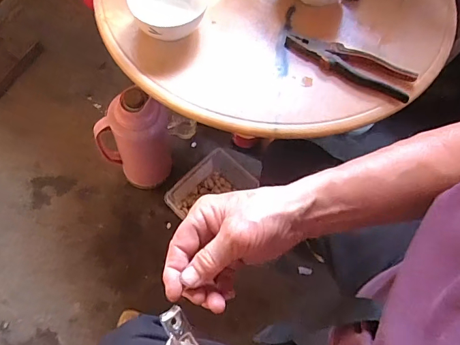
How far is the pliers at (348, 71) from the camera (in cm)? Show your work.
Edge pixels: (284, 41), (407, 93)
True size across the line of sight ~ 20.5 cm
Size in pixels = sqrt((407 - 284)**2 + (93 - 41)**2) = 134 px
Focal length ~ 380 px
Depth = focal length * true size / size in pixels = 380 * 20.5 / 134 = 58.1 cm
